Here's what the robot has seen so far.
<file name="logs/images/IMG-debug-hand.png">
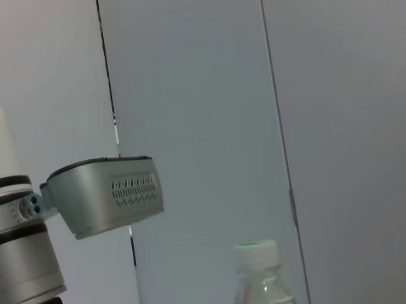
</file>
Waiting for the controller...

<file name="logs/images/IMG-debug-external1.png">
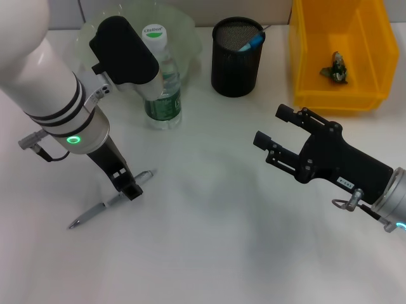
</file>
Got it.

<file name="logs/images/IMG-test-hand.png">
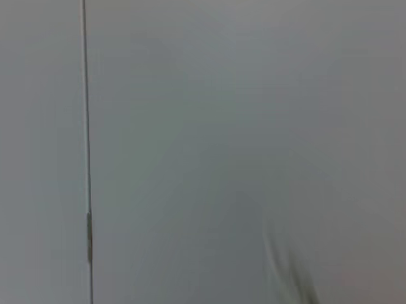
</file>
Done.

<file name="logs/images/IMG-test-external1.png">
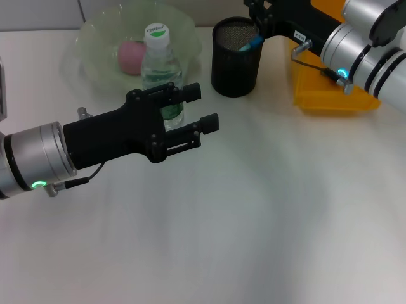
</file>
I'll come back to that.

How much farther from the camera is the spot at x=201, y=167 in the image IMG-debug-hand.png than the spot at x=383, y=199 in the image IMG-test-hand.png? 44.9 cm.
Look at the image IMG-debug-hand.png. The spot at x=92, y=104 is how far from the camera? 93.6 cm.
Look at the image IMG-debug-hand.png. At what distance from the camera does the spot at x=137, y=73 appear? 88.9 cm.
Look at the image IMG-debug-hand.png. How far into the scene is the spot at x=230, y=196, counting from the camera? 72.6 cm.
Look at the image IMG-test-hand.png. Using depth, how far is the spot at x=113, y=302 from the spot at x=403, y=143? 29.2 cm.
